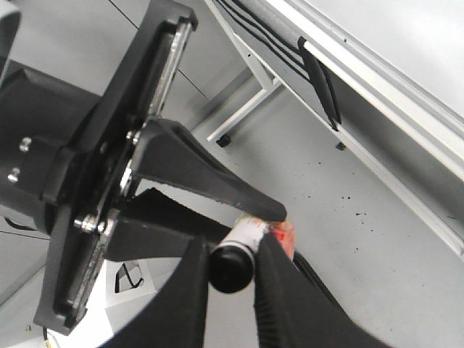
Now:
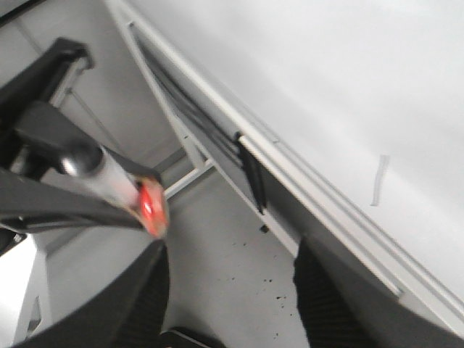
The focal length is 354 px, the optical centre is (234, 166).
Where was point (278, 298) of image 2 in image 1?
[357, 214]
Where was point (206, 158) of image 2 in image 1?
[273, 76]
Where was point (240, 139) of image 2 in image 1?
[305, 45]
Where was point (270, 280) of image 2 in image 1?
[349, 197]
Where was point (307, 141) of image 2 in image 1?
[383, 31]
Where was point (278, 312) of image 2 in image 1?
[358, 227]
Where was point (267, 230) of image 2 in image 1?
[344, 148]
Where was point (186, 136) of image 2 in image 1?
[250, 54]
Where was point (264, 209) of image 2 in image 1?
[339, 125]
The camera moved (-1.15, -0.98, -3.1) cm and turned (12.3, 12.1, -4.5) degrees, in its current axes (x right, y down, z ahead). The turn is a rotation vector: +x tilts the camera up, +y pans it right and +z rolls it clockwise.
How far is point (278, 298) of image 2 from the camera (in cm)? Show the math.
Same point in image 1: (357, 214)
Lens distortion: small
With the camera's turn undone = (357, 214) rotated by (-12.3, -12.1, 4.5) degrees = (275, 298)
Parallax in x = 275 - 278 = -3 px, too small to triangulate
Depth ≈ 112.3 cm
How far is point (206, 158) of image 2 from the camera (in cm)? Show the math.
Same point in image 1: (273, 76)
Lens distortion: small
With the camera's turn undone = (273, 76) rotated by (-12.3, -12.1, 4.5) degrees = (201, 154)
Parallax in x = 201 - 206 = -5 px, too small to triangulate
Depth ≈ 135.6 cm
